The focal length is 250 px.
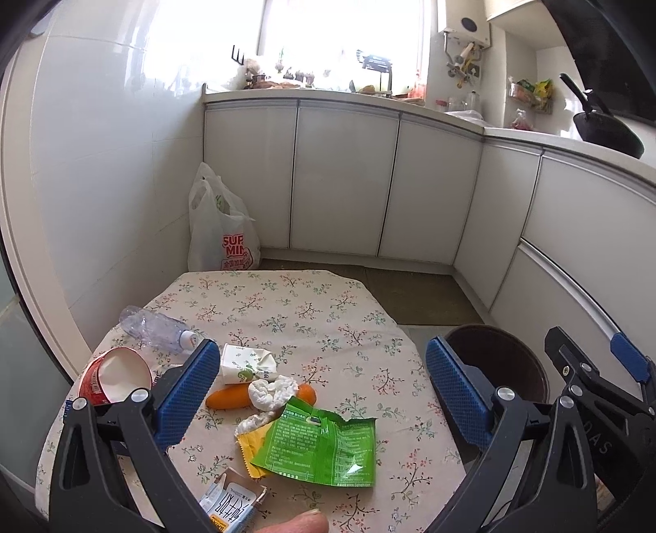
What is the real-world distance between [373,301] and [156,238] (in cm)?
69.4

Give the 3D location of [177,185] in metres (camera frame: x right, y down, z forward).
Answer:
(-0.530, -0.311, 0.774)

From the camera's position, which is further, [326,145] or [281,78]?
[281,78]

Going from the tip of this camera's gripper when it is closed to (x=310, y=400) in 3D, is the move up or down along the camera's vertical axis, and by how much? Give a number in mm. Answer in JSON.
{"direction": "down", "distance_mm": 135}

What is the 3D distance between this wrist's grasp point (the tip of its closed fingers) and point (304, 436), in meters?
0.189

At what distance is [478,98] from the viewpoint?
105.2cm

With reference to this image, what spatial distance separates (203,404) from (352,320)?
316mm

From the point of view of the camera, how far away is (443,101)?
115.5cm

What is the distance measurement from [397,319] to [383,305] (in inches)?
3.50

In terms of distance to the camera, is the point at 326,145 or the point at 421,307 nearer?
the point at 326,145

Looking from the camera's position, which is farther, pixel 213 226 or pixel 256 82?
pixel 256 82

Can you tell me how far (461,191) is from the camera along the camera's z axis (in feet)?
3.183

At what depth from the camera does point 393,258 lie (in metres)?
1.154

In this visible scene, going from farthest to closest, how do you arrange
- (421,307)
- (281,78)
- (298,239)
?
(281,78) > (298,239) > (421,307)

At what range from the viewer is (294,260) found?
1173 mm

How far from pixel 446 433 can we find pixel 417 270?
3.253 feet

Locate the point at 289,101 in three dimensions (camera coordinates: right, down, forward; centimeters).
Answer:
(-13.0, -65.6, 81.5)

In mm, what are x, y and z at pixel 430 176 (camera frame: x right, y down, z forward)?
(453, -401, 949)

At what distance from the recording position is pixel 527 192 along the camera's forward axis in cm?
61.1

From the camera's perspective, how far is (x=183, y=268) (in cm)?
89.8

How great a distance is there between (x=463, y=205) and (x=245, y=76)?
140.1 centimetres

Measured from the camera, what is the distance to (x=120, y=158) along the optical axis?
44.9cm

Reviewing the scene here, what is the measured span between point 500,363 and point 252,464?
52.4 cm

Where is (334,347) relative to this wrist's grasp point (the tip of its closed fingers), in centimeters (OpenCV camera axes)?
(2.0, 9.6, 29.1)

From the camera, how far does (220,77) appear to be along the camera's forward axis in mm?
852

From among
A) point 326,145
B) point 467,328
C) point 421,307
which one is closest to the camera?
point 467,328

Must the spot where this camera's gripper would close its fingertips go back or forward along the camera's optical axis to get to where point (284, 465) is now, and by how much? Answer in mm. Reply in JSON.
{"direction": "forward", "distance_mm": 77}
